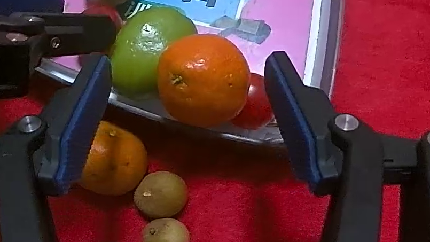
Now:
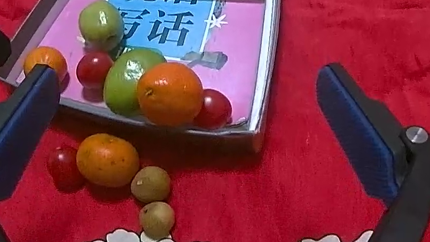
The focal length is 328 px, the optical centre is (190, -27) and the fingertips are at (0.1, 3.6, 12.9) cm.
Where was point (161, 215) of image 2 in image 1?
[173, 240]
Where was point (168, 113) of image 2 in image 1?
[200, 110]
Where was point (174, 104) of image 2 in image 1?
[212, 101]
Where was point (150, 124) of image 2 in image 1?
[170, 119]
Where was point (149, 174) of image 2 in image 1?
[162, 184]
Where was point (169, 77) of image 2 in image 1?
[205, 59]
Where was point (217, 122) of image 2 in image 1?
[259, 120]
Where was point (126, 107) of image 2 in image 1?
[136, 90]
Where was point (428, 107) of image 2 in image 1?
out of view
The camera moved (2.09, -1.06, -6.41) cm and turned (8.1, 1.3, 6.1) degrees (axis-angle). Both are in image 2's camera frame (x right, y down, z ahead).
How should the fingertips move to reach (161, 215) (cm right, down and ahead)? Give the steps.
In image 1: (173, 240)
Lens distortion: too large to triangulate
Estimated depth ≈ 15.8 cm
Right of the camera ≈ -1.8 cm
Down from the camera ≈ 14.6 cm
Offset = (right, down, depth) − fingertips = (-1.8, 14.6, 15.8) − (0.1, 3.6, 12.9) = (-1.9, 11.0, 2.9) cm
If I closed now, would that point be between the fingertips? no
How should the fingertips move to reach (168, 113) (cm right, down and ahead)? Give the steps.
In image 1: (200, 110)
Lens distortion: large, but it has little effect on this depth
Without the rotation = (200, 110) rotated by (-8.1, -1.3, -6.1) degrees = (211, 166)
Disparity in y = 166 − 113 = 53 px
Pixels from centre = 166 − (-27) = 193 px
Depth = (focal length × move down − pixels from centre × move ahead) ÷ disparity = (328 × (-1.06) − 193 × (-6.41)) ÷ 53 = (-347.68 − (-1237.13)) ÷ 53 = 889.45 ÷ 53 = 16.8 cm
Right of the camera ≈ -1.2 cm
Down from the camera ≈ 7.7 cm
Offset = (right, down, depth) − fingertips = (-1.2, 7.7, 16.8) − (0.1, 3.6, 12.9) = (-1.3, 4.1, 3.9) cm
If I closed now, would that point be between the fingertips? no
